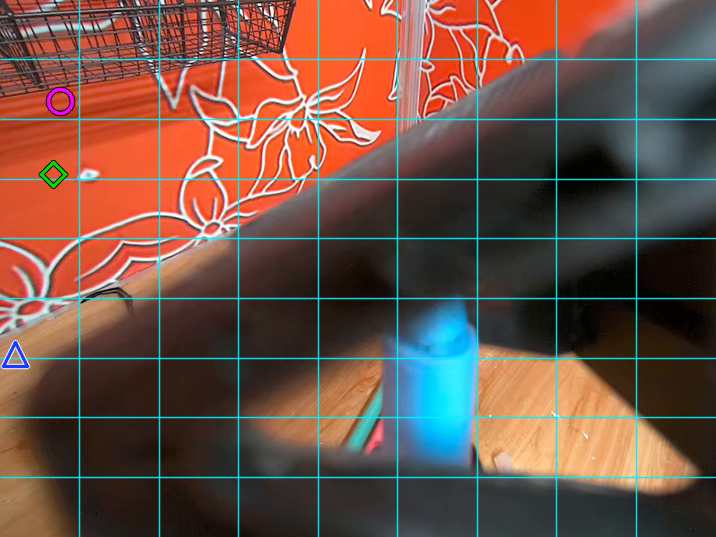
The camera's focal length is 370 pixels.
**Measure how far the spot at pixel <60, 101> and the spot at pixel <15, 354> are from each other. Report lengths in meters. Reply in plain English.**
Somewhere around 0.272m.

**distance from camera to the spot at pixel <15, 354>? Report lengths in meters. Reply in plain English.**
Approximately 0.488m.

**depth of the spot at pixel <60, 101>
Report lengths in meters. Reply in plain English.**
0.463m, roughly.

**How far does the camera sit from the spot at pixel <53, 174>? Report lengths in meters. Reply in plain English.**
0.492m or so.

